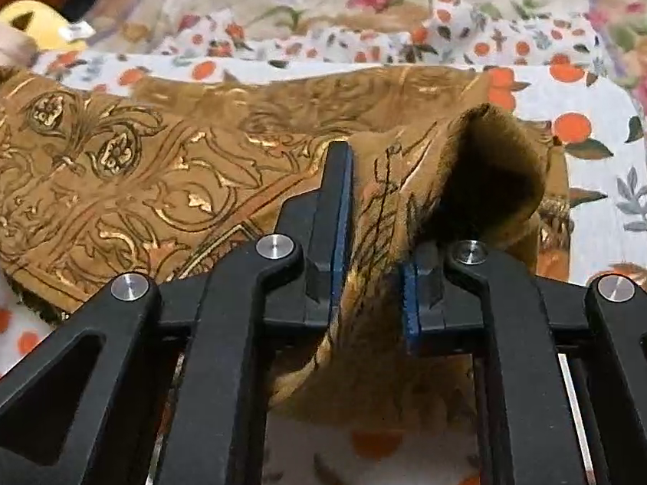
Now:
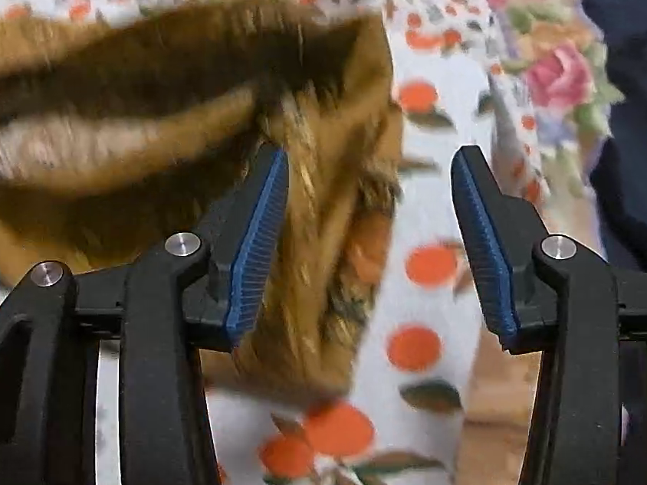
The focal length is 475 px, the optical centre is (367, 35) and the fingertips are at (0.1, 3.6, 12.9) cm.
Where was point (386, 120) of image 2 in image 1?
[550, 157]
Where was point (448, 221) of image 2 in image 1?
[622, 247]
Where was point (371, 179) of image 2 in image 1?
[546, 216]
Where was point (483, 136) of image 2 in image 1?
[638, 160]
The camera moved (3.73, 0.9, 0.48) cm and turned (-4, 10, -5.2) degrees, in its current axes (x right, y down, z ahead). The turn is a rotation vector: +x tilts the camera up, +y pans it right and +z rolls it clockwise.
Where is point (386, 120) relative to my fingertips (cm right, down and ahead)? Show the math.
Match in image 1: (550, 157)
Lens distortion: too large to triangulate
Depth by eye: about 22.5 cm
Right of the camera = (x - centre x) * depth / focal length = (386 - 367) * 22.5 / 475 = 0.9 cm
Down from the camera = (y - centre y) * depth / focal length = (120 - 35) * 22.5 / 475 = 4.0 cm
Offset = (right, down, depth) - fingertips = (0.9, 4.0, 22.5) - (0.1, 3.6, 12.9) = (0.8, 0.4, 9.6) cm
Would closing now pinch that exact spot? no
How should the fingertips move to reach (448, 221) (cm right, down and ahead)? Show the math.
Match in image 1: (622, 247)
Lens distortion: too large to triangulate
Depth by eye: about 19.7 cm
Right of the camera: about 3.6 cm
Down from the camera: about 8.3 cm
Offset = (right, down, depth) - fingertips = (3.6, 8.3, 19.7) - (0.1, 3.6, 12.9) = (3.5, 4.7, 6.8) cm
Would closing now pinch that exact spot? no
